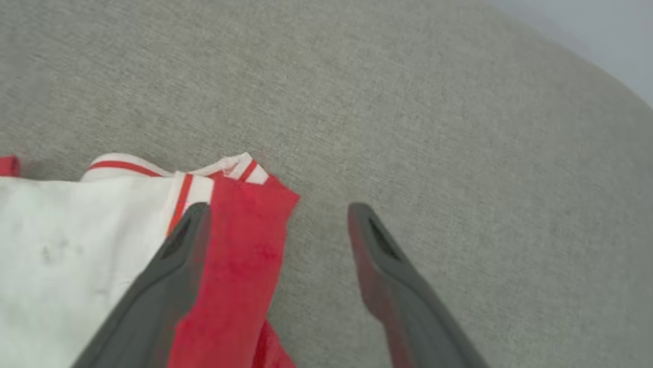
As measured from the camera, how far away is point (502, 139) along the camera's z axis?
23.8cm

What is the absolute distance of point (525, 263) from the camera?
0.223 m

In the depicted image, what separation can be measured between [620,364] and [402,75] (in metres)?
0.230

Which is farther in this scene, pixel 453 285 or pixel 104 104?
pixel 453 285

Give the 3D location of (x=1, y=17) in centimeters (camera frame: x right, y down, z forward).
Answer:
(-16.2, -8.4, 15.1)

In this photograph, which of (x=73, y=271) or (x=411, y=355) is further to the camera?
(x=73, y=271)

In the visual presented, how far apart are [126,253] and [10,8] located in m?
0.146

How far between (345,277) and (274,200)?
0.056 m

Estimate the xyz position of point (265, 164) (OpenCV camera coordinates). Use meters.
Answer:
(-0.032, -0.010, 0.179)

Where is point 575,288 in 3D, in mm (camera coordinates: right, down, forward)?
(153, 65, 233)

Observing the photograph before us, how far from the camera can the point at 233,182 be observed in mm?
152

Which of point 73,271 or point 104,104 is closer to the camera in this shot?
point 73,271

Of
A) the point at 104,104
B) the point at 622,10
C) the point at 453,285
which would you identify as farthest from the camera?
the point at 622,10

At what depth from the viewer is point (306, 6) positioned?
0.213 m

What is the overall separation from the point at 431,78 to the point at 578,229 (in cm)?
13.5

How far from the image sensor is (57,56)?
0.510 ft

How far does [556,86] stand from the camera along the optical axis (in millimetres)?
272

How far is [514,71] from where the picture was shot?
260 mm

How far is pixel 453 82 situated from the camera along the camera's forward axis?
0.236 m

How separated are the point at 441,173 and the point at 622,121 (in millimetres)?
179

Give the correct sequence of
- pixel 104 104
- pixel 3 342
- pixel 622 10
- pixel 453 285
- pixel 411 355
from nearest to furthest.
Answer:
pixel 411 355, pixel 3 342, pixel 104 104, pixel 453 285, pixel 622 10

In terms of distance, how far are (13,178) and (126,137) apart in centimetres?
5.3

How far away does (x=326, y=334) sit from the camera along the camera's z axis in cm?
17.3
